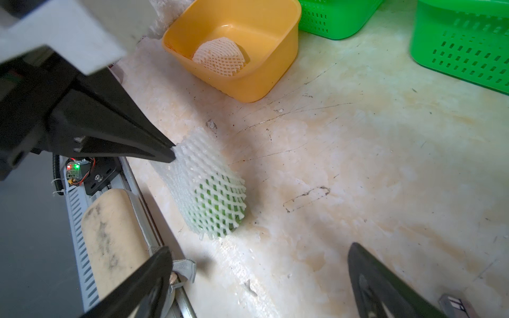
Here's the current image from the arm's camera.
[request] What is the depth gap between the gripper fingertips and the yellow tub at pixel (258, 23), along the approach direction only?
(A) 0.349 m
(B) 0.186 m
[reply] A
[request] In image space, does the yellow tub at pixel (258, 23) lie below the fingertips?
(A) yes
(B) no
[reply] B
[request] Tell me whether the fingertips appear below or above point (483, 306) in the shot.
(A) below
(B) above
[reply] B
